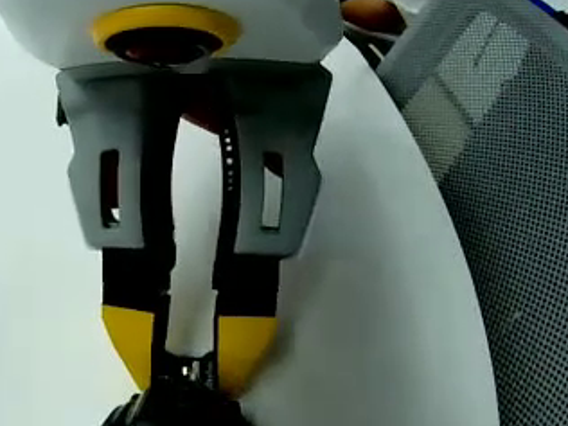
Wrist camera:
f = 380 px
does the spot at pixel (380, 155) sit further than 600 millimeters away from the lens
True or false?
Answer: False
Tell me how far into the scene the spot at pixel (453, 266) sits, measured from the camera.
Answer: ~224 millimeters
Compare the spot at pixel (434, 47) with the spot at pixel (434, 211): which one is closer to the camera?
Answer: The spot at pixel (434, 211)
What's the range from the camera to the spot at pixel (319, 96)?
Answer: ~118 millimeters
Tell me which of the spot at pixel (452, 340) and the spot at pixel (346, 202) sits nearer to the lens.
Answer: The spot at pixel (452, 340)
I'm wondering how far the spot at pixel (319, 96) is from the spot at pixel (434, 47).
Answer: ~267 millimeters
